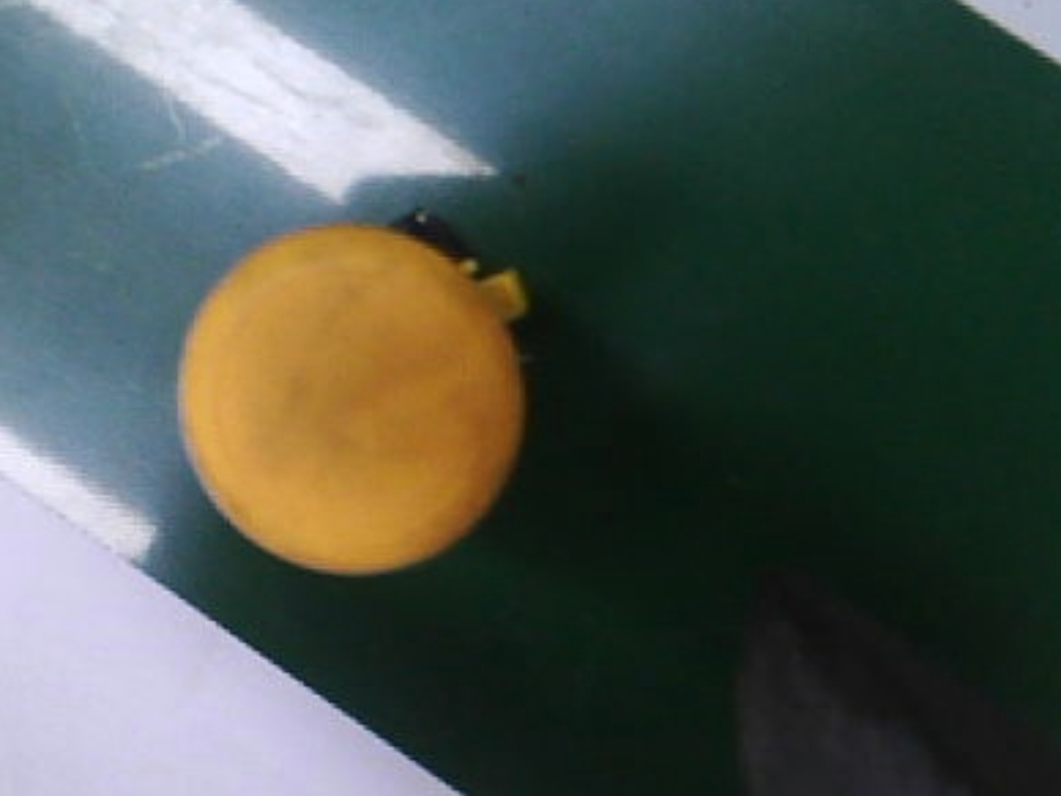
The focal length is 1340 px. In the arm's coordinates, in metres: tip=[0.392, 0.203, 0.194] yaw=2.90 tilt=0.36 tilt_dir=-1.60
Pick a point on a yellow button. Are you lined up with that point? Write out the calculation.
Yellow button: pixel (354, 400)
Where the gripper would land: (419, 522)
Offset right in the picture ≈ -0.004 m
Offset up in the picture ≈ 0.024 m
Picture right, in the arm's axes = (cos(yaw), sin(yaw)) = (cos(2.90), sin(2.90)) = (-0.971, 0.239)
Picture up, in the arm's axes = (-sin(yaw), cos(yaw)) = (-0.239, -0.971)
Move = offset right × picture right + offset up × picture up = -0.004 × (-0.971, 0.239) + 0.024 × (-0.239, -0.971) = (-0.002, -0.024) m
Target = tip + move = (0.392, 0.203) + (-0.002, -0.024) = (0.390, 0.179) m
Length of the move = √((-0.002)² + (-0.024)²) = 0.024 m
Lined up (within 0.02 m)? 0.024 ≥ 0.02, so no
